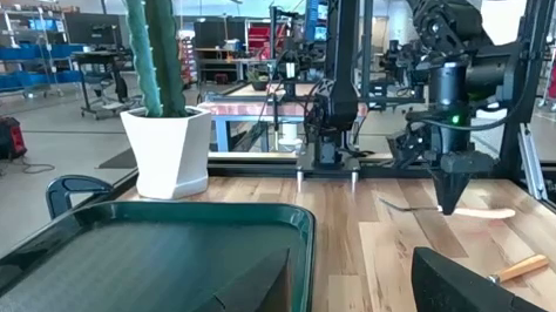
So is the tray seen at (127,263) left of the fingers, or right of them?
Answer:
Left.
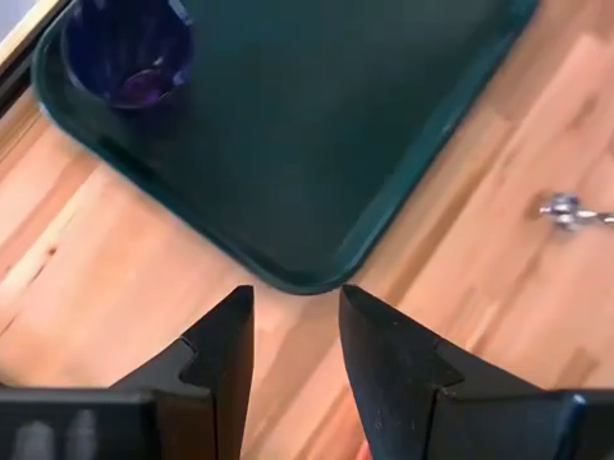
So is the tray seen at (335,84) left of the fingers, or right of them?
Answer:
Right.
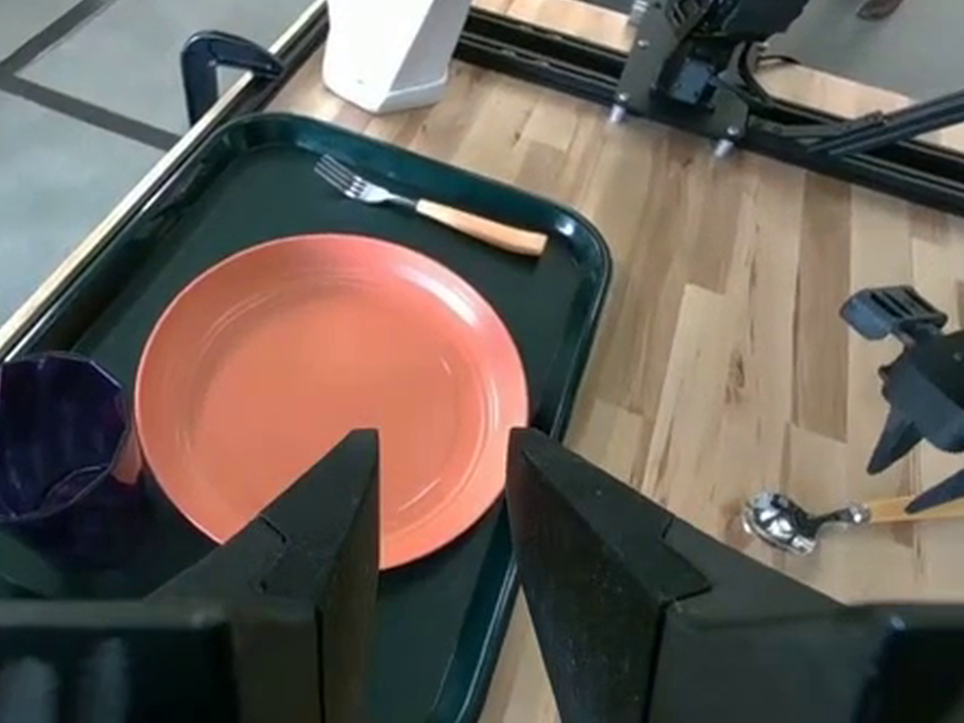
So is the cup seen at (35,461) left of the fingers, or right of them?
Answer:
Left.
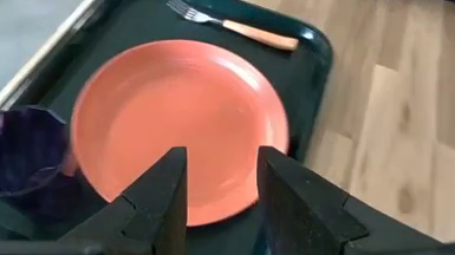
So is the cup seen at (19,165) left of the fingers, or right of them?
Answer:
Left.
